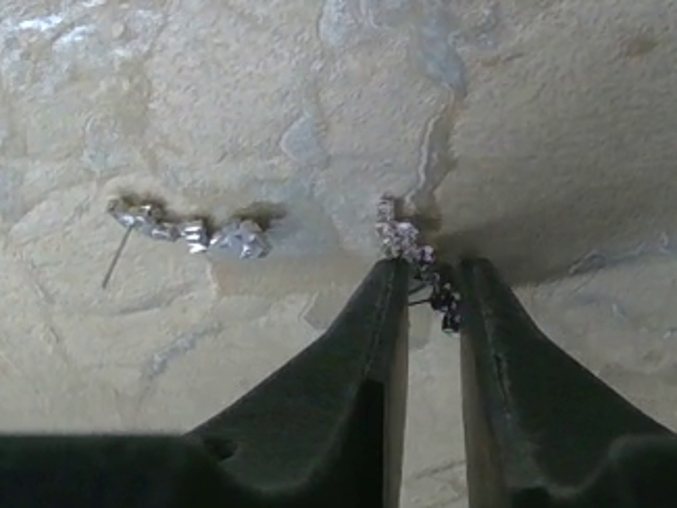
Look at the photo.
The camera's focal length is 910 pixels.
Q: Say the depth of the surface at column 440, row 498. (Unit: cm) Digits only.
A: 19.7
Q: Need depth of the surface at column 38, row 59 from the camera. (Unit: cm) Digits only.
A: 13.3
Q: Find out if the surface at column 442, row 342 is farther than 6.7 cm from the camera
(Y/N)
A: Y
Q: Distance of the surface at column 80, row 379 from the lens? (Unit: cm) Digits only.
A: 18.5
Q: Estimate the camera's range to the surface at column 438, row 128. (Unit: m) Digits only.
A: 0.131
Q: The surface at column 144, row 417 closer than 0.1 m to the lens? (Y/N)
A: N
